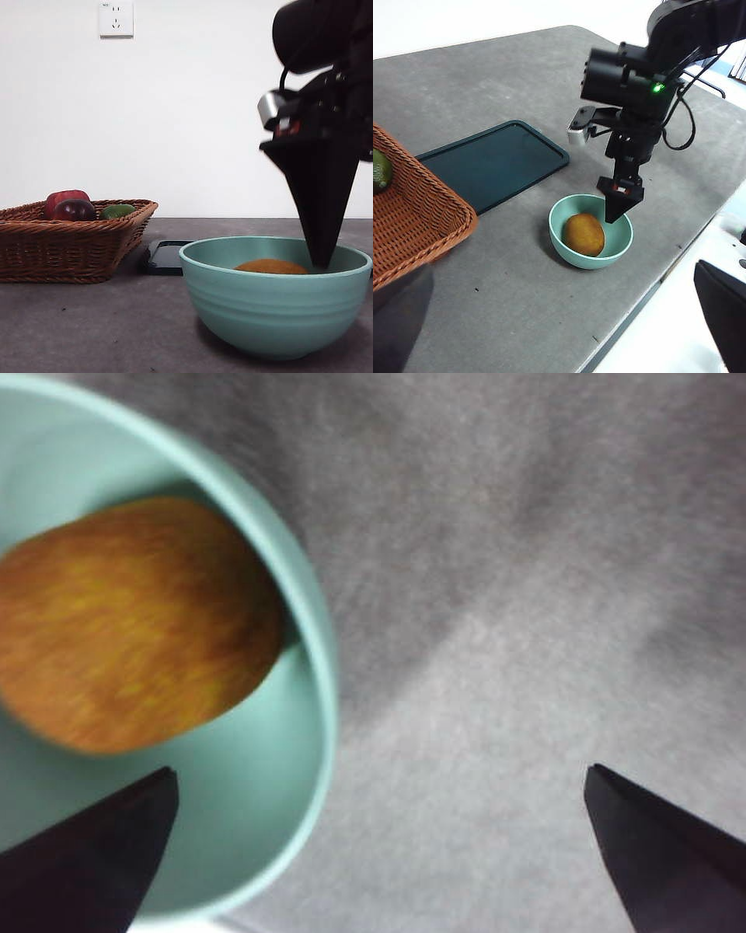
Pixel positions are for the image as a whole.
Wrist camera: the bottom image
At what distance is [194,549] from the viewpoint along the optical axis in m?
0.124

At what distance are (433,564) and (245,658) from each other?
5.5 centimetres

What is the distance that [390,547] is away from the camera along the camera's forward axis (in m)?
0.148

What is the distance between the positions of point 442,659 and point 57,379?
0.413ft

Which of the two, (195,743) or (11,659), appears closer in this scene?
(11,659)

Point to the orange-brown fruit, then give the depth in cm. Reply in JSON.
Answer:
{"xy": [124, 622], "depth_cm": 12.0}

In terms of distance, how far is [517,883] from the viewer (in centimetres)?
18.3

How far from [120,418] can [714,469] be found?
5.02 inches

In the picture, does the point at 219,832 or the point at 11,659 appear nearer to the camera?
the point at 11,659

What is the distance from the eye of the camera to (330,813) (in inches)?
7.23

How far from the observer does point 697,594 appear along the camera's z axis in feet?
0.462

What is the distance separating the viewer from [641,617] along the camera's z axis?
0.476 feet

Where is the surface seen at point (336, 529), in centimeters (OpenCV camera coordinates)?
(-1.0, -3.3, 14.8)

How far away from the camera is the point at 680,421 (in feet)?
0.419

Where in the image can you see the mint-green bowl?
(315, 678)

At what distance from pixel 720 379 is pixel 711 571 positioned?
44 millimetres

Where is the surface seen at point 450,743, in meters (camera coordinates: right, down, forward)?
(0.023, 0.027, 0.167)

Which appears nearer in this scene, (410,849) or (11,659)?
(11,659)

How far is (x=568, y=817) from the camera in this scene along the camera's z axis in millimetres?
171
